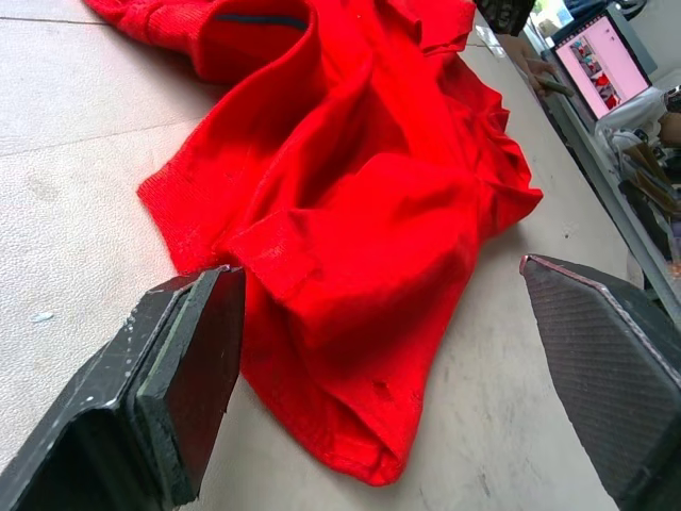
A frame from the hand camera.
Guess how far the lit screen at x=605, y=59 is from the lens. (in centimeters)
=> 110.2 cm
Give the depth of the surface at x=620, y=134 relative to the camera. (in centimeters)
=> 113.4 cm
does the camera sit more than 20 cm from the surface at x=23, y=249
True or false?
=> false
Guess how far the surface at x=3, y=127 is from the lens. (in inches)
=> 4.1 in
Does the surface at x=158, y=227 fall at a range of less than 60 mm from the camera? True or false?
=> false
